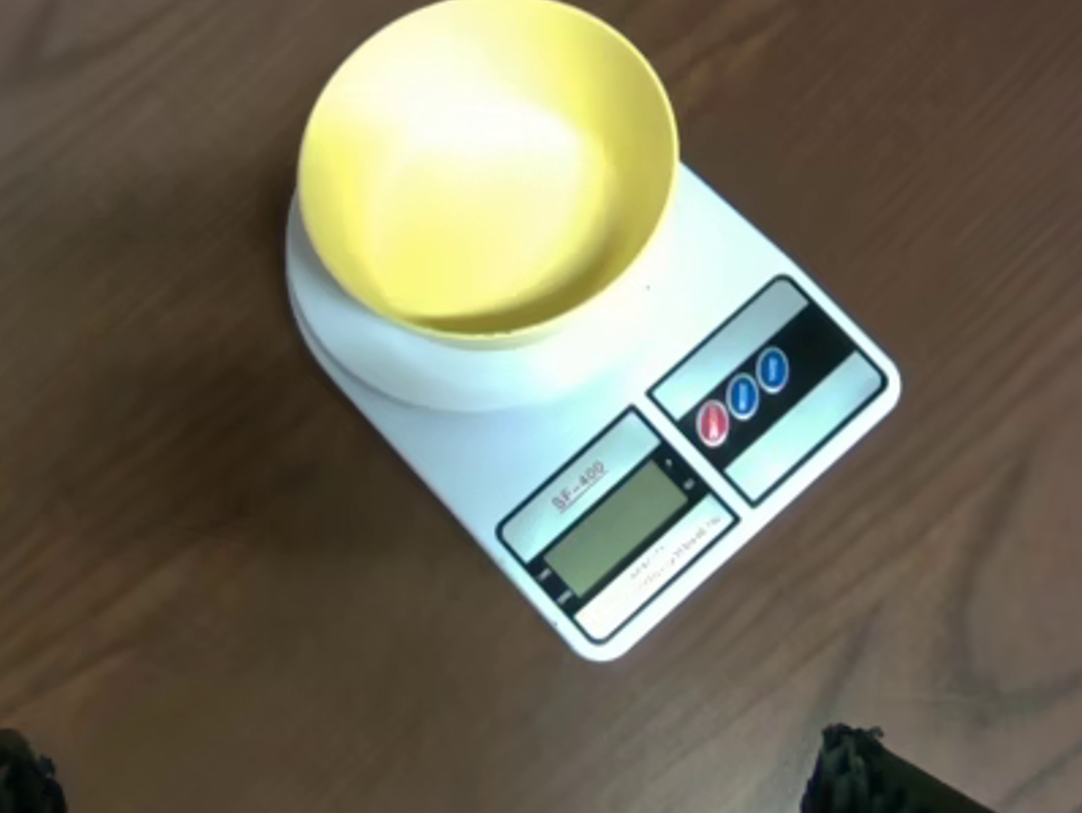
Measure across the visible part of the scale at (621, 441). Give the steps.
Real size ≈ 15.1 cm
Edge pixels: (415, 469), (719, 197)
Size in the image = √((719 − 415)² + (469 − 197)²) = 408 px
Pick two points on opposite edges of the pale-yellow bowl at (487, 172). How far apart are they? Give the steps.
Real size ≈ 11.1 cm
Edge pixels: (366, 45), (604, 283)
Size in the image = √((604 − 366)² + (283 − 45)²) = 337 px
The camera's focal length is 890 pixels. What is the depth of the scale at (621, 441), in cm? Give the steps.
Depth = focal length × real size ÷ size in the image = 890 × 15.1 ÷ 408 = 32.9 cm
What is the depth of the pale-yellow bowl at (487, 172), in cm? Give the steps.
Depth = focal length × real size ÷ size in the image = 890 × 11.1 ÷ 337 = 29.3 cm
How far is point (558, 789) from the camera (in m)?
0.313
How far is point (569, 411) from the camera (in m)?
0.318
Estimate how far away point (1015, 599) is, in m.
0.304
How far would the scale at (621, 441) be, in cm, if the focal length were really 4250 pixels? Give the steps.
Depth = focal length × real size ÷ size in the image = 4250 × 15.1 ÷ 408 = 157.3 cm
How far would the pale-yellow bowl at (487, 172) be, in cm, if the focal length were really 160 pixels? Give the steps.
Depth = focal length × real size ÷ size in the image = 160 × 11.1 ÷ 337 = 5.3 cm
